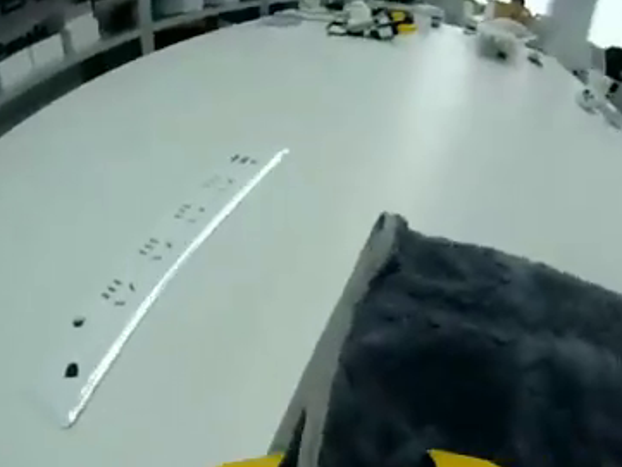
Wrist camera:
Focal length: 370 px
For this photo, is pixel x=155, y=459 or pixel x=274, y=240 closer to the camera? Pixel x=155, y=459
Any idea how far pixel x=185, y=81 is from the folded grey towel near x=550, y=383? Approximately 63.0 centimetres
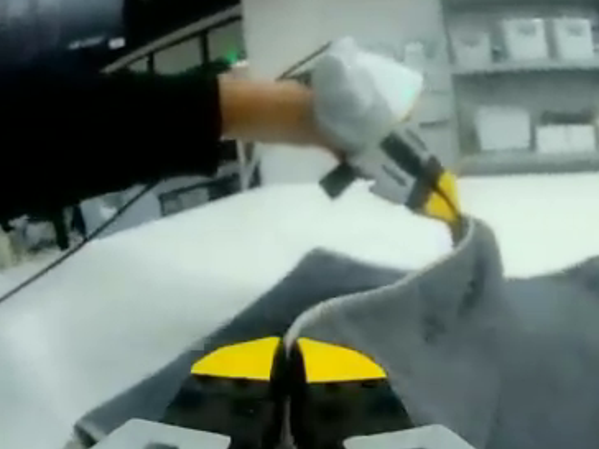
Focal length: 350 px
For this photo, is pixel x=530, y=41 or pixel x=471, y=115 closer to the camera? Pixel x=530, y=41
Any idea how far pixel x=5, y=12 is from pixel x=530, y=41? Approximately 235.9 centimetres
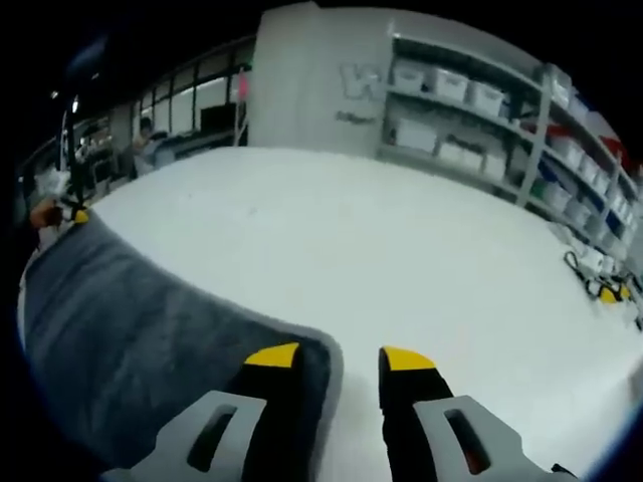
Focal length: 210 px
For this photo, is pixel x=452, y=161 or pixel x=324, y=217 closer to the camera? Pixel x=324, y=217
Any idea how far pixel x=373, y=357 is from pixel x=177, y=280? Approximately 20.3 centimetres
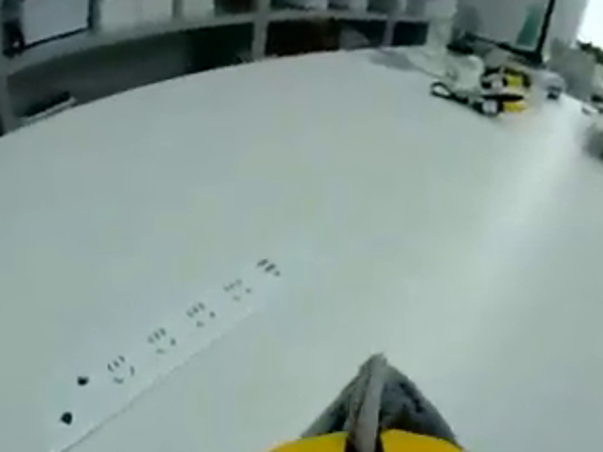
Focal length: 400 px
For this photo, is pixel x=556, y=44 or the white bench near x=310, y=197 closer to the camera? The white bench near x=310, y=197
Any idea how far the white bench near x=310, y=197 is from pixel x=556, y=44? Approximately 280.4 centimetres
